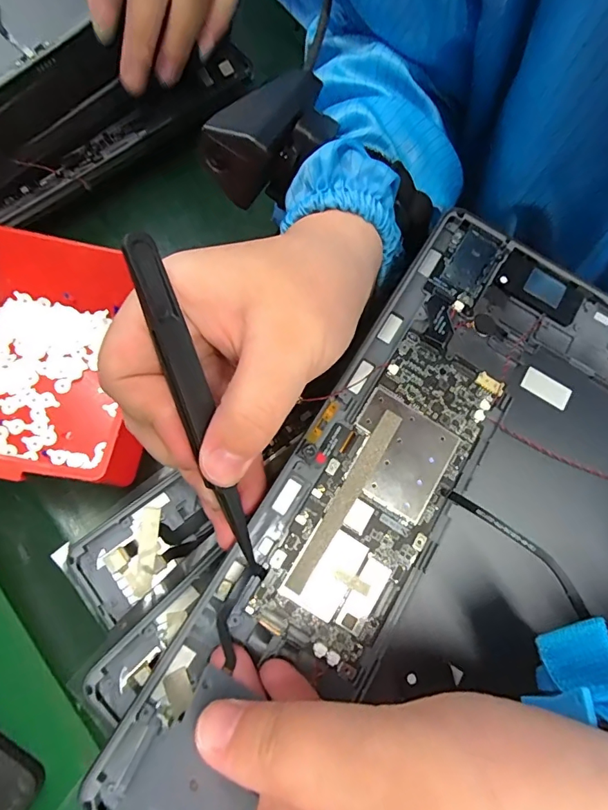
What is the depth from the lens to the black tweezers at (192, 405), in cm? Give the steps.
Opposite edges: (133, 232), (255, 575)
True size parallel to the image plane ~ 11.3 cm
Size in pixels = sqrt((255 - 133)**2 + (575 - 232)**2) = 364 px
Focal length ~ 450 px
Depth = focal length * true size / size in pixels = 450 * 11.3 / 364 = 14.0 cm
